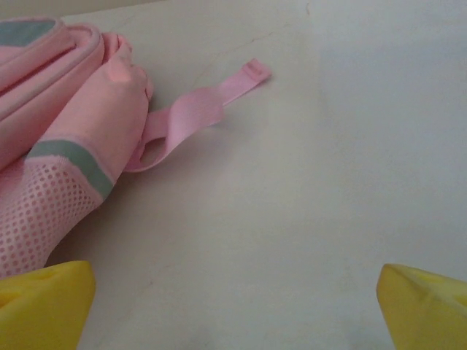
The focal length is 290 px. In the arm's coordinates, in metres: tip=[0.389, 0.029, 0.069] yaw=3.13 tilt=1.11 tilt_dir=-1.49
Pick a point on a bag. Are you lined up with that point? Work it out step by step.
Bag: at (76, 125)
Spot straight below the gripper: (255, 311)
Gap right in the image ≈ -0.083 m
Gap up in the image ≈ 0.079 m
Image right, in the arm's axes = (cos(yaw), sin(yaw)) = (cos(3.13), sin(3.13)) = (-1.000, 0.012)
Image up, in the arm's axes = (-sin(yaw), cos(yaw)) = (-0.012, -1.000)
Move = gap right · image right + gap up · image up = -0.083 · (-1.000, 0.012) + 0.079 · (-0.012, -1.000) = (0.082, -0.080) m
Goal = tip + move = (0.389, 0.029) + (0.082, -0.080) = (0.471, -0.051) m
Distance to move = √(0.082² + (-0.080)²) = 0.115 m
Lined up (within 0.02 m)? 0.115 ≥ 0.02, so no
